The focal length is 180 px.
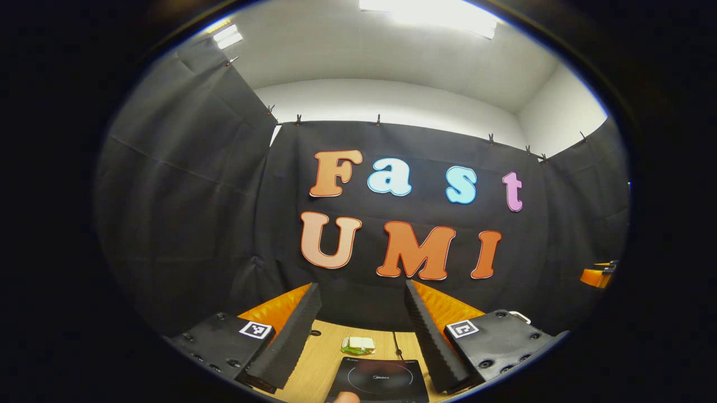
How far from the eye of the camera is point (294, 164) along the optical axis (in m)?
1.02

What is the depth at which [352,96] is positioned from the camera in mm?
2524

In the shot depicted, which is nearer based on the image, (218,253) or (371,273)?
(218,253)

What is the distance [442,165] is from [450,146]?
17.6 cm

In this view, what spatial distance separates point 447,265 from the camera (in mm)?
741

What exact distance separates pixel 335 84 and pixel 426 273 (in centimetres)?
353.9

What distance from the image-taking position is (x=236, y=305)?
56.2 centimetres

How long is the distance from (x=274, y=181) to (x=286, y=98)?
9.433 feet

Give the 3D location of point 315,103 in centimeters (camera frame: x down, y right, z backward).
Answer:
(-195.7, -72.9, -258.1)

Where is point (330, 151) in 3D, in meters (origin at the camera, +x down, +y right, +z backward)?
(-0.344, -0.161, -1.012)

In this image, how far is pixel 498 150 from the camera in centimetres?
83.3

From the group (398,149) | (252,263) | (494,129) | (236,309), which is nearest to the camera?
(236,309)

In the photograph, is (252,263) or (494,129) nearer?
(252,263)

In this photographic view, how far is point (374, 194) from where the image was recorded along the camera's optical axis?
0.88 meters

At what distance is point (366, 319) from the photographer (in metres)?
0.74

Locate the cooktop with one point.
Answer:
(378, 380)

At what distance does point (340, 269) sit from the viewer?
2.657ft

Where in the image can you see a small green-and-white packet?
[358, 345]

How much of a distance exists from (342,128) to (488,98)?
3.29 metres
